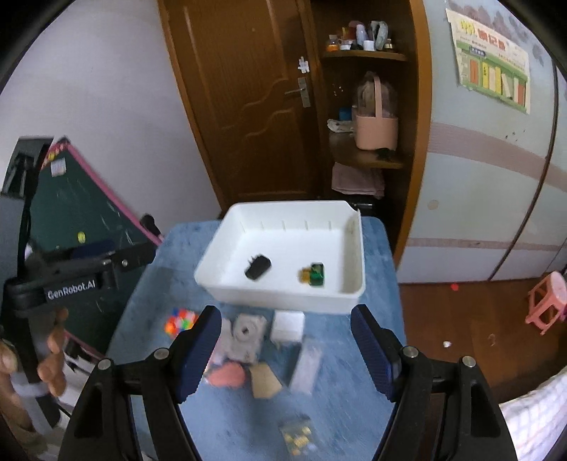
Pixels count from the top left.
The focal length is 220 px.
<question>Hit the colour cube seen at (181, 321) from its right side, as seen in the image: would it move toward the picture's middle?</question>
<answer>no</answer>
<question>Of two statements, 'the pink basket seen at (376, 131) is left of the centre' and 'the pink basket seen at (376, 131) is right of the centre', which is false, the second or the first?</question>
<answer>the first</answer>
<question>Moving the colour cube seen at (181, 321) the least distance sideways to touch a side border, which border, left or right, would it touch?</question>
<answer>left</answer>
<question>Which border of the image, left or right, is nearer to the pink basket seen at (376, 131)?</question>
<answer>right</answer>
